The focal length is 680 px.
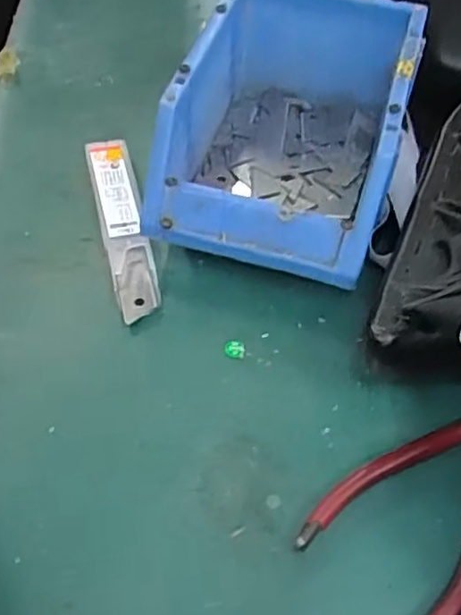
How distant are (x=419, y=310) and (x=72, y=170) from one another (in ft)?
0.752

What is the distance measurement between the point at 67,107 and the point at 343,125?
18.4cm

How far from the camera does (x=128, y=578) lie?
27.6 centimetres

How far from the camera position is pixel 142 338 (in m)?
0.352

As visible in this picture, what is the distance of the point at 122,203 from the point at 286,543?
0.681 feet

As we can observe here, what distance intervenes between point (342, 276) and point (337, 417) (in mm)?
72

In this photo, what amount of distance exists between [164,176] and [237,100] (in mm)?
136

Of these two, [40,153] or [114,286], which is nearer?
[114,286]

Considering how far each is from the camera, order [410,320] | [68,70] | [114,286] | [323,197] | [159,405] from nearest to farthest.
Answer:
[410,320] → [159,405] → [114,286] → [323,197] → [68,70]

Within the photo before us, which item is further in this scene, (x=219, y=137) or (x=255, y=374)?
(x=219, y=137)

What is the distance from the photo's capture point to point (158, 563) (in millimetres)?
281

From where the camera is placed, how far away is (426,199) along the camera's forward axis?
1.128ft

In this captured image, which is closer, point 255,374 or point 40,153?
point 255,374

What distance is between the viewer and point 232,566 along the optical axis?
28.3 centimetres

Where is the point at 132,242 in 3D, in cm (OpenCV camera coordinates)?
(-5.4, -3.5, 37.6)

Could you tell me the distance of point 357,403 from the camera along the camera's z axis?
33.2 cm

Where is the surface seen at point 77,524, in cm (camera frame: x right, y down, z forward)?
(-6.6, 9.3, 29.0)

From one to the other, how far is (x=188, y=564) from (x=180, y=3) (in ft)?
1.359

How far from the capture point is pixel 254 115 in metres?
0.451

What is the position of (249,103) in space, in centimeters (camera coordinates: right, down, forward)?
(1.3, -13.6, 45.9)

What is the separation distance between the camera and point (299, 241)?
34.4 cm

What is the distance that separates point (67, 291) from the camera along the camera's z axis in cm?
36.6

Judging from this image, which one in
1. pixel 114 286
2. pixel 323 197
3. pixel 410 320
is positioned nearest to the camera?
pixel 410 320
